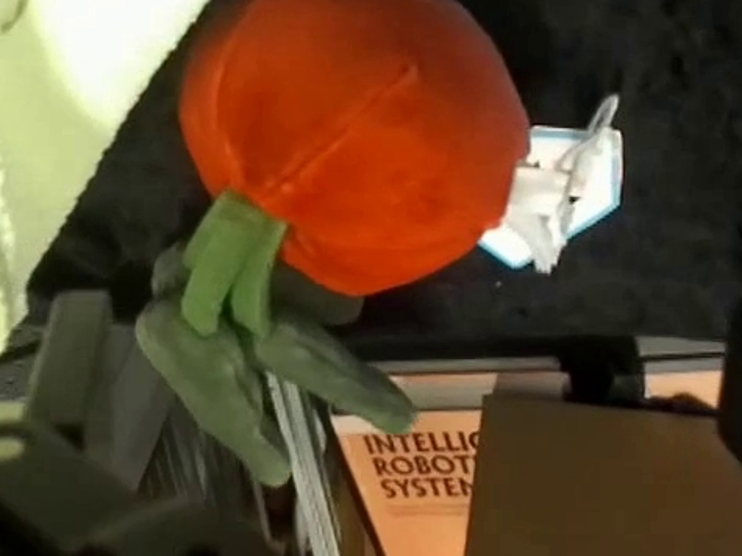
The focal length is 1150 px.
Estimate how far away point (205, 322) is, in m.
0.287
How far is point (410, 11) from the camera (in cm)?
25.6
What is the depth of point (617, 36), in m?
0.288
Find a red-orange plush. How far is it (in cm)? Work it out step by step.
Position in the image: (349, 99)
Opposite edges: (215, 195), (499, 53)
Span in the image = √((499 − 215)² + (195 − 53)²) = 318 px
Real span ≈ 7.4 cm
Distance = focal length × real span / span in the image = 1150 × 7.4 / 318 = 26.8 cm
